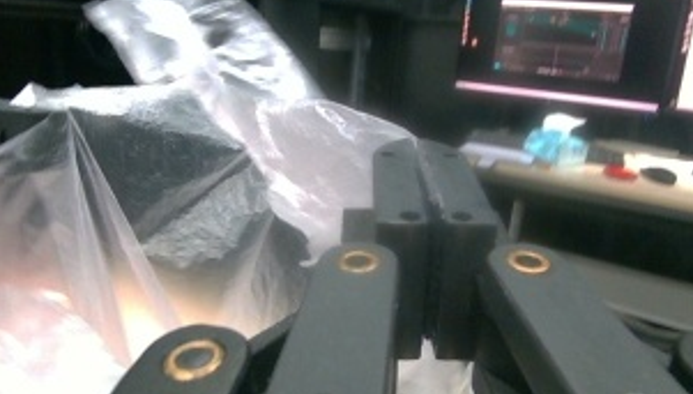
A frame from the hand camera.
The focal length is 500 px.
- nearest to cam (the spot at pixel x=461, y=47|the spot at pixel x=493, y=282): the spot at pixel x=493, y=282
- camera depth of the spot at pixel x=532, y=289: 7 centimetres
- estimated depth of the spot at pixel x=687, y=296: 150 centimetres
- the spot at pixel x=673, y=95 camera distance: 133 centimetres
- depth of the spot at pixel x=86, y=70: 143 centimetres
